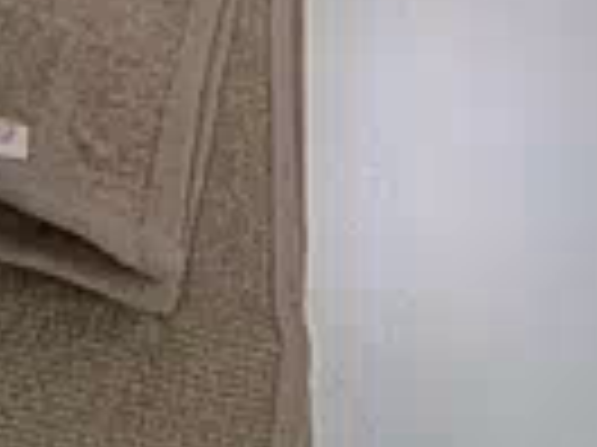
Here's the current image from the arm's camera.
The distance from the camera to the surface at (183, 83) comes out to 23.7 cm.
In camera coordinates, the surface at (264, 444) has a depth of 22.7 cm.
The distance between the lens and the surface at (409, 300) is 28.0 cm.
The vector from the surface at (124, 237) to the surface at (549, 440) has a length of 14.1 cm.
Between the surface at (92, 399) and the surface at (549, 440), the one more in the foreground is the surface at (92, 399).
